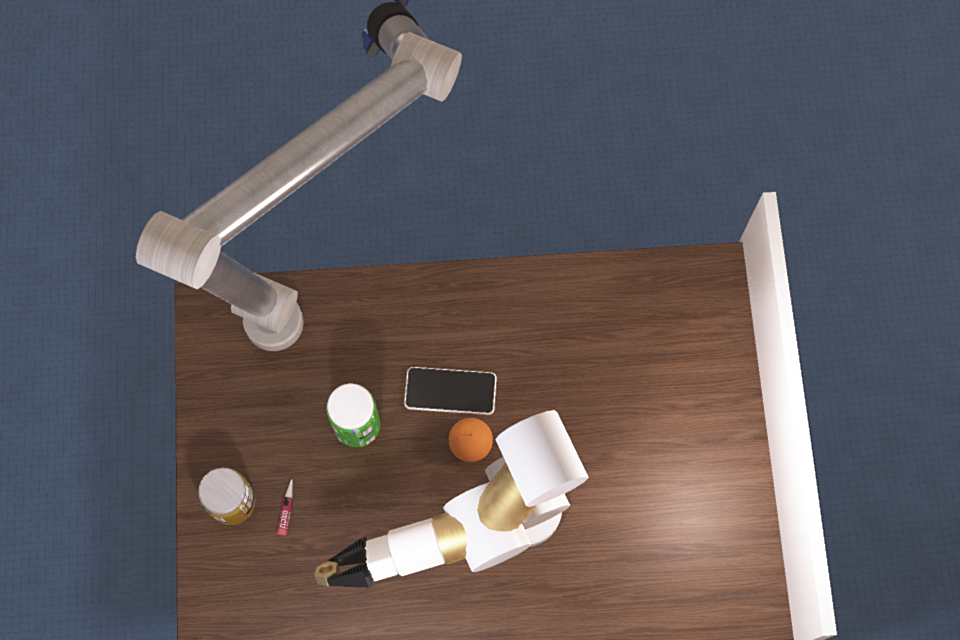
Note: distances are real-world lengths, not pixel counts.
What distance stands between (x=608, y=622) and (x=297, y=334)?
0.685 m

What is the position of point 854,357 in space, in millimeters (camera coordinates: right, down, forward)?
(835, 84, 3238)

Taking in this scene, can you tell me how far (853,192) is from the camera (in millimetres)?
3354

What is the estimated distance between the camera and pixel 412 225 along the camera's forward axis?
3.330m

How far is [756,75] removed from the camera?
344.2cm

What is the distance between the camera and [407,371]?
239.1cm

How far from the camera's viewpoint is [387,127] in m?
3.402

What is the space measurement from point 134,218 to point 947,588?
1975mm

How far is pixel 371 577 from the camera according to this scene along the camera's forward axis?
2.047 metres

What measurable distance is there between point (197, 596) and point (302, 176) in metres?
0.759

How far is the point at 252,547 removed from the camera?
91.06 inches

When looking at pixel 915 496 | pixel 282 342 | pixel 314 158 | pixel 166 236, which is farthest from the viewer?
pixel 915 496

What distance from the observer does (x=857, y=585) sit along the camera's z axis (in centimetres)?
308.9

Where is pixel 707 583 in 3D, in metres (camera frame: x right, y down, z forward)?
(0.360, 0.417, 2.296)

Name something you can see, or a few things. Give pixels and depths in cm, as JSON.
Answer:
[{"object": "nut", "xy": [326, 572], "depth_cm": 208.7}, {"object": "marker", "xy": [285, 511], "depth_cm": 231.4}]

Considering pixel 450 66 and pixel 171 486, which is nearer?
pixel 450 66

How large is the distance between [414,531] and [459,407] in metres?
0.361

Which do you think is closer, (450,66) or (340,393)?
(450,66)
